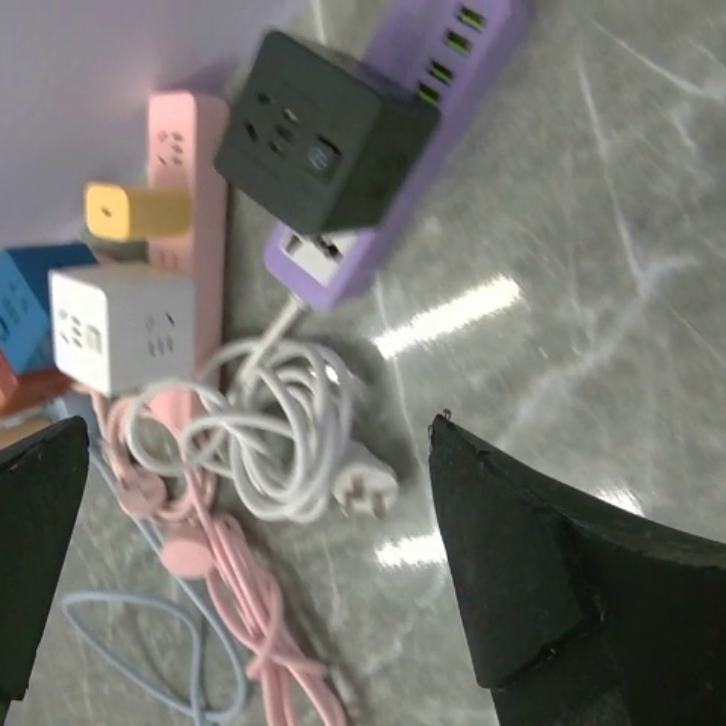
Operator: fingertips to the purple power strip, forward component along the approach axis only?
Robot: The along-axis distance from the fingertips to the purple power strip works out to 18.0 cm.
Operator: Tool tip moves 20 cm along its heading. Still short of the black cube plug afterwards?
Robot: No.
Operator: In this picture, the white cube socket located at (121, 316) is left of the gripper or right?
Robot: The side of the gripper that the white cube socket located at (121, 316) is on is the left.
Operator: What is the projected distance from the fingertips to the white cube socket located at (121, 316) along the approach direction?
Robot: Depth-wise, along the approach, the white cube socket located at (121, 316) lies in front of the fingers by 13.3 cm.
Operator: Are you pointing at the purple power strip closely enough that the miss is under 3 cm?
Robot: No.
